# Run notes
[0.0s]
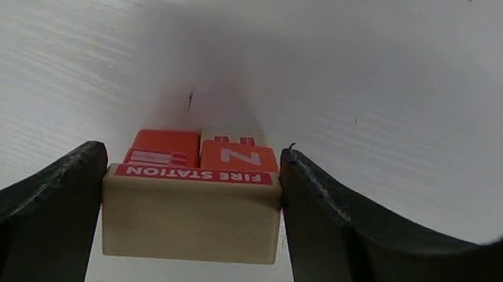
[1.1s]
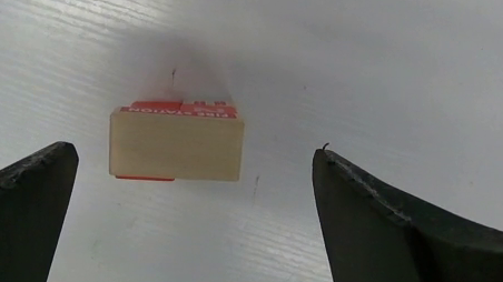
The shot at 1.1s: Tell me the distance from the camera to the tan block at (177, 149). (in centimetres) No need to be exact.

19 cm

